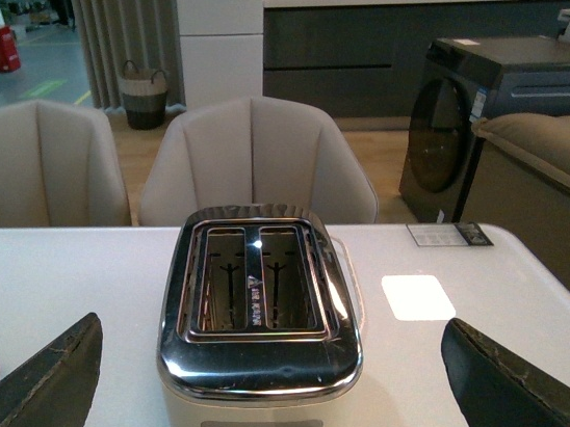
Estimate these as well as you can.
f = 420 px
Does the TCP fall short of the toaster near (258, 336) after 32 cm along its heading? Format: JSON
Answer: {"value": false}
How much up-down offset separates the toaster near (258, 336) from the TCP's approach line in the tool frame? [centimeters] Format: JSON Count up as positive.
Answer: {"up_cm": -14.2}
